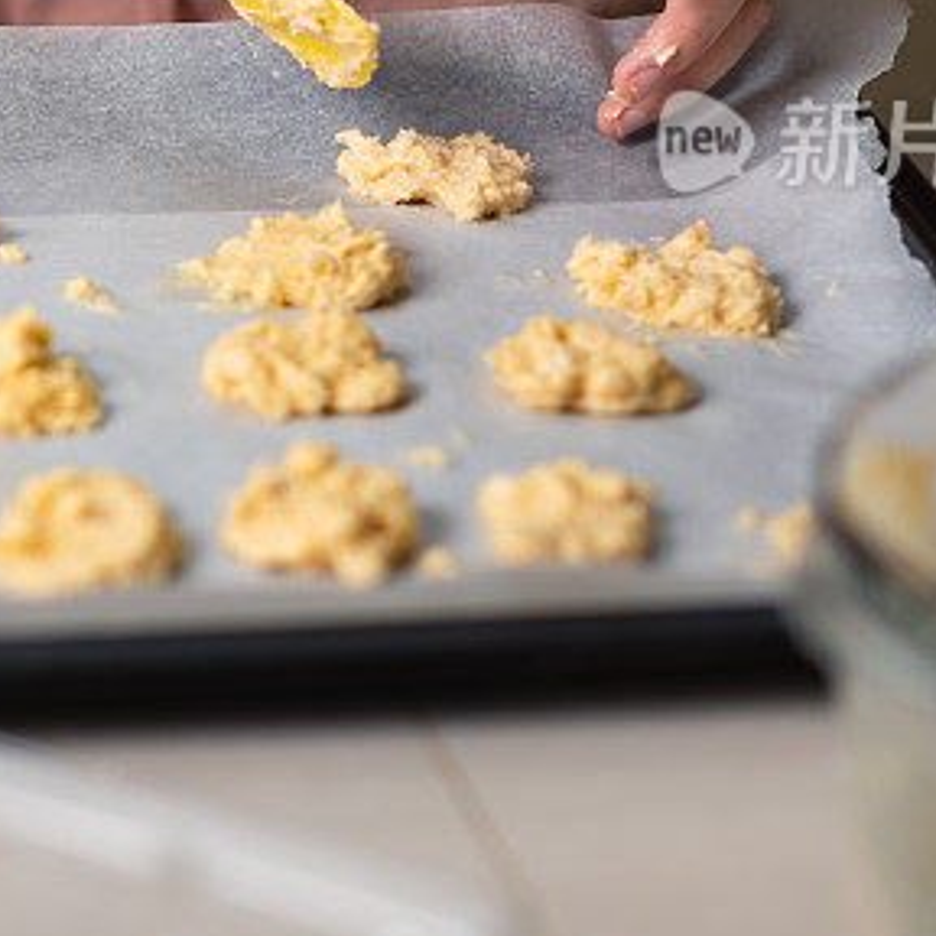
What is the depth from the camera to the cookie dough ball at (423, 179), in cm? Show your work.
Edge pixels: (335, 170), (532, 180)
Actual size across the line of sight: about 8.4 cm
Size in the image = sqrt((532 - 335)^2 + (180 - 170)^2) = 197 px
Focal length: about 2750 px
Distance from the camera = focal length * actual size / size in the image = 2750 * 8.4 / 197 = 117.3 cm
